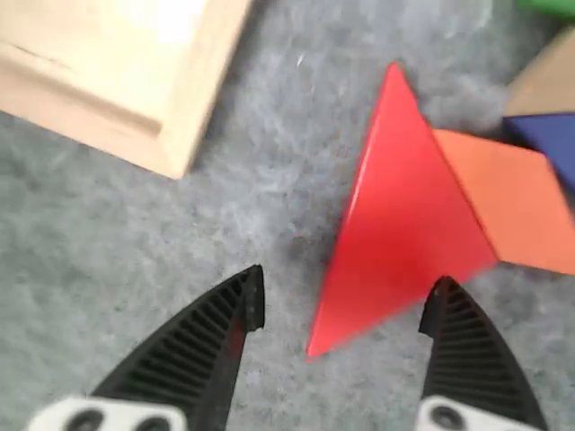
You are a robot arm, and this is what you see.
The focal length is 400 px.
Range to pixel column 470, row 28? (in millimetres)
That's 116 mm.
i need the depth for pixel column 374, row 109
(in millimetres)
That's 119 mm.
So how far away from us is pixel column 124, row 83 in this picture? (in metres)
0.116 m, roughly.
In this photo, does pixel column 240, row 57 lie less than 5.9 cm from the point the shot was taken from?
no
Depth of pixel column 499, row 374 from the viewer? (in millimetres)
Around 85 mm.
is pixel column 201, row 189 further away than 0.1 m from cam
yes
